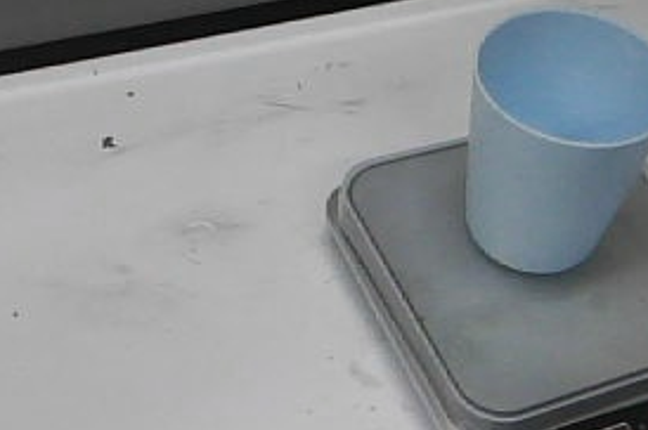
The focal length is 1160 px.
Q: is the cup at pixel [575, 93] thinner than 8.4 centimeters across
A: yes
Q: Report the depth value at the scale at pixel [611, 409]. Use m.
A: The estimated depth of the scale at pixel [611, 409] from the camera is 0.462 meters.
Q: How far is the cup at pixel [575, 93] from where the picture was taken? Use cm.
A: From the viewpoint of this photo, the cup at pixel [575, 93] is 45.8 centimeters away.
